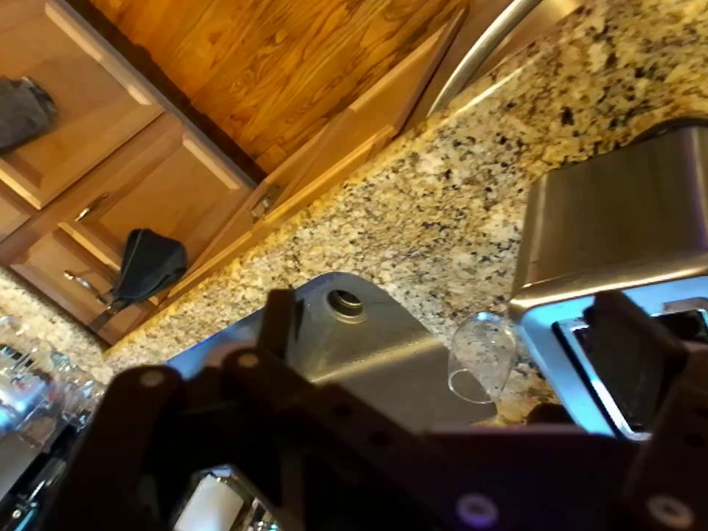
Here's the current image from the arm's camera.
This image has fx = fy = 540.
In this image, the depth of the spot at x=286, y=450 is roughly 0.10 m.
The range from the camera to the spot at x=36, y=379 is 1.49 m.
The spot at x=54, y=119 lies at roughly 1.52 m from the camera.
